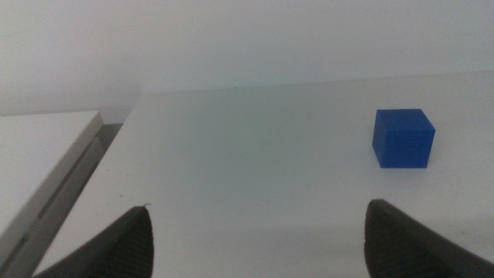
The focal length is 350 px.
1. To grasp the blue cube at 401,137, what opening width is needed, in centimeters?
approximately 6.7 cm
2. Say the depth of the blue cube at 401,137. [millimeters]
approximately 386 mm
